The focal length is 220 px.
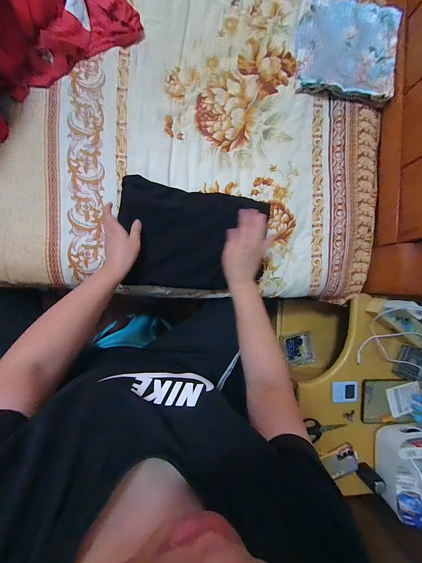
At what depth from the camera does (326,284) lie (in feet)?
1.834

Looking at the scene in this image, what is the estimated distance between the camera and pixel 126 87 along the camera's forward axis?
482 mm

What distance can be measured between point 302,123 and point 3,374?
752mm

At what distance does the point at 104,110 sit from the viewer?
47.3 cm

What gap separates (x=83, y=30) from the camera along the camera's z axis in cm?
44.8

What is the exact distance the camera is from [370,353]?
0.678 meters

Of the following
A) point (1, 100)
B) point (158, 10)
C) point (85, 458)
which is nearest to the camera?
point (85, 458)

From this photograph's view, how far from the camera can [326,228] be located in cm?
53.6

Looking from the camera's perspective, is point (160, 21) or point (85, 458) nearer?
point (85, 458)

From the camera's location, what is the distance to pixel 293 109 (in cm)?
54.0

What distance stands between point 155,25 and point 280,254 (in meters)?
0.595

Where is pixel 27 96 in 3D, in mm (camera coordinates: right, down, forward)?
(-390, -393, 450)

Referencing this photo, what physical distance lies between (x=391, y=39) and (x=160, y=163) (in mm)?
621

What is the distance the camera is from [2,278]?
0.456m

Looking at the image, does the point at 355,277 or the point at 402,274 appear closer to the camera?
the point at 402,274

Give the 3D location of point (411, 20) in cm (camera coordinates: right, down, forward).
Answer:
(45.8, -59.5, 51.8)

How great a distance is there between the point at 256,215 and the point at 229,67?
386mm

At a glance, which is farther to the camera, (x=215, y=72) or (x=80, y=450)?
(x=215, y=72)

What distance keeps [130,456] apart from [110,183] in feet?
1.612

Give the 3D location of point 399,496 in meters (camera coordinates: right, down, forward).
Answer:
(0.469, 0.535, 0.554)

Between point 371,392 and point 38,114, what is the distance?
41.68 inches

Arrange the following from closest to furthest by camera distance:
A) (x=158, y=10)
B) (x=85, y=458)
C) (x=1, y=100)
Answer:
(x=85, y=458) < (x=1, y=100) < (x=158, y=10)

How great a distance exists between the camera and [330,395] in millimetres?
608
